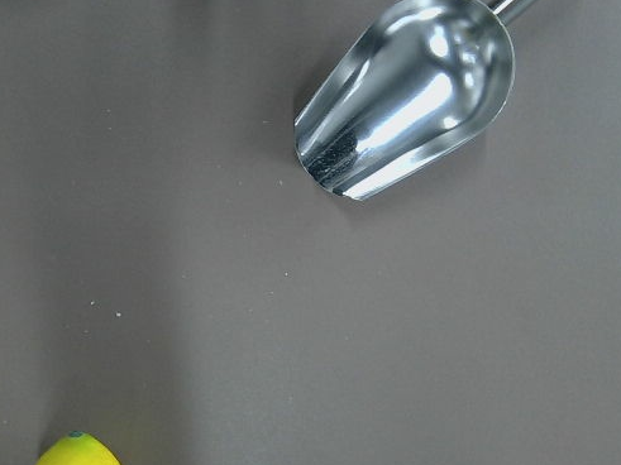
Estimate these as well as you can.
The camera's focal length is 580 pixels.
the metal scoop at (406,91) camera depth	38.1 cm
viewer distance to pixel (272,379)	40.8 cm
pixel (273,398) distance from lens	40.8 cm
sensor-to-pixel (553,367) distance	42.7 cm
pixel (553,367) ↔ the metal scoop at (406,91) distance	22.1 cm
